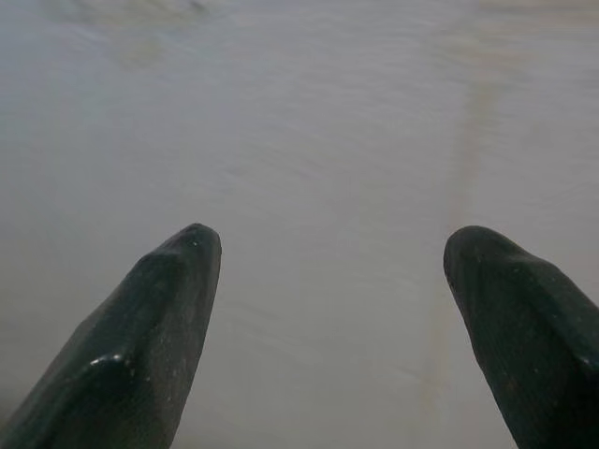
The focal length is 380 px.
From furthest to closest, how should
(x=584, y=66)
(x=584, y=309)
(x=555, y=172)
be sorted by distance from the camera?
(x=555, y=172), (x=584, y=66), (x=584, y=309)

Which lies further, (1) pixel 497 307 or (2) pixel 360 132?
(2) pixel 360 132

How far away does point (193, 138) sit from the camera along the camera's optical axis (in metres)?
0.291

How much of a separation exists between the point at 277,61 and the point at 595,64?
182 mm

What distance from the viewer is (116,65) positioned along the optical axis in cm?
27.5

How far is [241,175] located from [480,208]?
0.583 feet

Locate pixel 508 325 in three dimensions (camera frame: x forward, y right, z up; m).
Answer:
(0.072, 0.040, -0.020)

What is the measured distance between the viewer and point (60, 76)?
11.39 inches

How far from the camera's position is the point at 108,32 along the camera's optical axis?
263 mm

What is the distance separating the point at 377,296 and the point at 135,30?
0.275m

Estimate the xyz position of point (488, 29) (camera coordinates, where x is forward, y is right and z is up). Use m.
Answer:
(0.210, 0.105, 0.106)

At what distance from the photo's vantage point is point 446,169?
0.257 m

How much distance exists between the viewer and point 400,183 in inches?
10.64

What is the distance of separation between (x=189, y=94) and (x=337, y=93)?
0.107m

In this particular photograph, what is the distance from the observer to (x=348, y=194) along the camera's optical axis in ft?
0.933

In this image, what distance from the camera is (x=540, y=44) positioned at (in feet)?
0.682

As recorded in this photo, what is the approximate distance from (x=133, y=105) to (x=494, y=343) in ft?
0.958

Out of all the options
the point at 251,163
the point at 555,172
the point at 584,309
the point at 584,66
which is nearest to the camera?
the point at 584,309

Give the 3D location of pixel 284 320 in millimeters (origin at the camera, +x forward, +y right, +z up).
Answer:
(371, -15, -98)

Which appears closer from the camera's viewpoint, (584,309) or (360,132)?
(584,309)

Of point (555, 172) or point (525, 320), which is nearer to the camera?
point (525, 320)

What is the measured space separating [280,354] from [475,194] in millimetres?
254

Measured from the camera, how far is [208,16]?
9.52 inches
